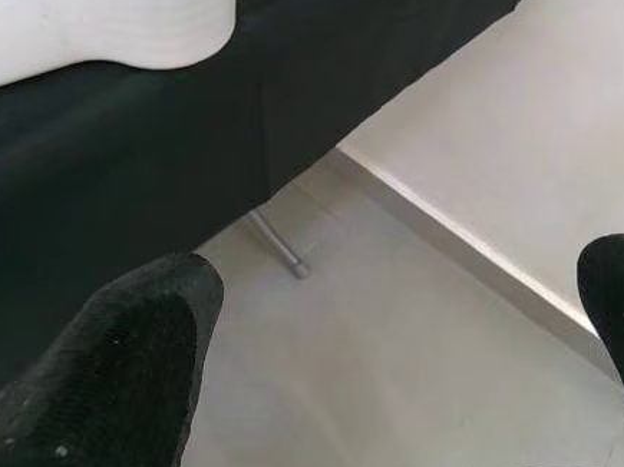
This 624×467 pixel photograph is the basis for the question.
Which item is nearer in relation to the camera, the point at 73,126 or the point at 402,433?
the point at 73,126

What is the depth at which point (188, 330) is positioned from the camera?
0.280 feet

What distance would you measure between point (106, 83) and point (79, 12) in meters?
0.027

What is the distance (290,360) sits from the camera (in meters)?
0.888

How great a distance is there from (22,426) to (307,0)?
249 millimetres

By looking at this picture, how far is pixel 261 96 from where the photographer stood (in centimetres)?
29.0

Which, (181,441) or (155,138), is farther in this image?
(155,138)

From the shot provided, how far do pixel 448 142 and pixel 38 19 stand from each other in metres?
0.693

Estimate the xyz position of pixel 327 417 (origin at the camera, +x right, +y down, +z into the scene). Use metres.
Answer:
(0.024, 0.265, 0.859)

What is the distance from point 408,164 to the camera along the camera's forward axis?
0.909m

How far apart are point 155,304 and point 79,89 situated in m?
0.165

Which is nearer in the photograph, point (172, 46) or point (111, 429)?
point (111, 429)

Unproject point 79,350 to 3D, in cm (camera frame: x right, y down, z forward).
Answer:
(-2.7, 1.3, 7.1)

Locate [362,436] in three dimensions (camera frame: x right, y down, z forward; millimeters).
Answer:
(73, 289, 850)

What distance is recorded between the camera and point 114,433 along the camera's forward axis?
66 millimetres

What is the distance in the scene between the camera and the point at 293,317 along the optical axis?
91.6 cm

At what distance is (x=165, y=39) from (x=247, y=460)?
73.3 centimetres

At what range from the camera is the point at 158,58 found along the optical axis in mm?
226

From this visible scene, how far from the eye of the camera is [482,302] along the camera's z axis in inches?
37.64

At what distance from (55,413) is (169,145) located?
0.678ft

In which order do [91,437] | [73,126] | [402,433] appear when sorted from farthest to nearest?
1. [402,433]
2. [73,126]
3. [91,437]

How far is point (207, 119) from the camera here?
0.877 ft

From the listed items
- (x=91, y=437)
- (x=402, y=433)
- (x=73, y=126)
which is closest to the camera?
(x=91, y=437)
